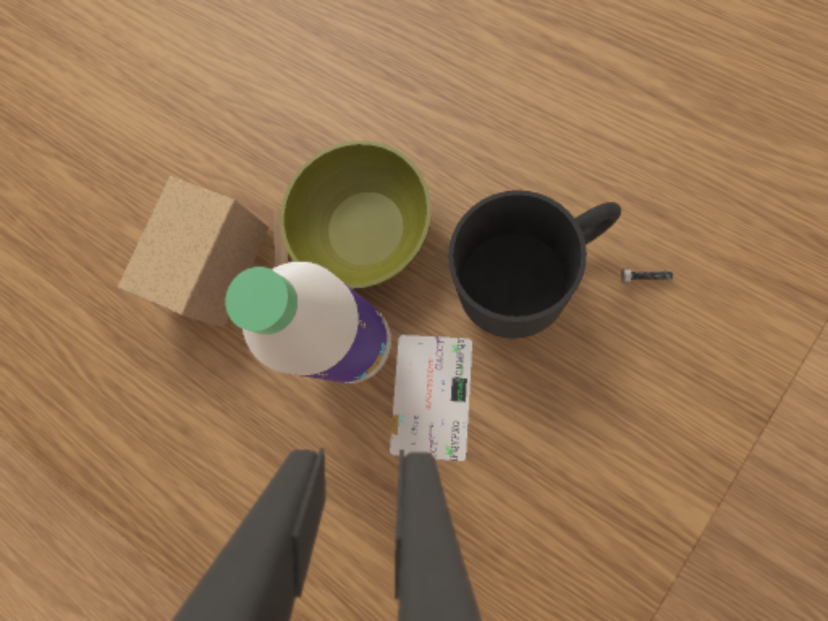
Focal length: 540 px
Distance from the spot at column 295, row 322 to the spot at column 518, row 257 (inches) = 7.5
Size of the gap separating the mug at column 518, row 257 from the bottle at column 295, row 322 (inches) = 2.2
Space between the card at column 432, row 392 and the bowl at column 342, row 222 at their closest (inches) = 1.7
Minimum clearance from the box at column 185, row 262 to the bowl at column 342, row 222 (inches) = 1.0
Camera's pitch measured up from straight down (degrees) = 13
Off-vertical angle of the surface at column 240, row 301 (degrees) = 90
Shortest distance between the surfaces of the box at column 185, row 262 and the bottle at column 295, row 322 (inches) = 2.7
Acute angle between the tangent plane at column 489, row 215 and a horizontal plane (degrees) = 90
